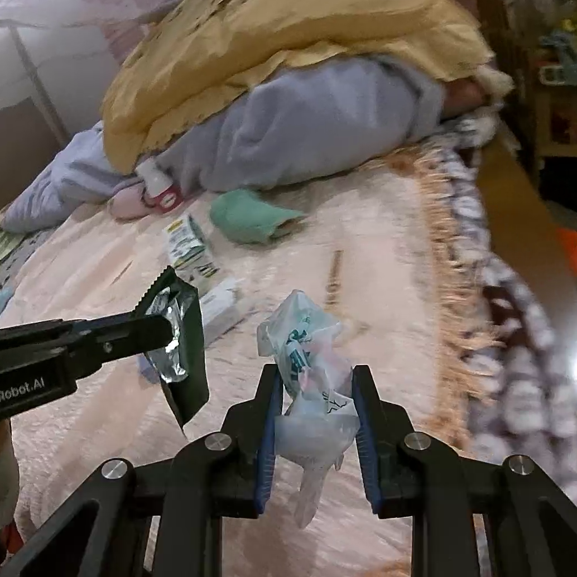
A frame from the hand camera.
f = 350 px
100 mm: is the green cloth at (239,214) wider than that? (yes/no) No.
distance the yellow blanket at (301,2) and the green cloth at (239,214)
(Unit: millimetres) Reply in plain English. distance from the yellow blanket at (301,2) to the green cloth at (239,214) is roughly 281 mm
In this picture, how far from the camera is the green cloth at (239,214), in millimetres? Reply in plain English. From the viewpoint of this photo, the green cloth at (239,214) is 382 mm away.
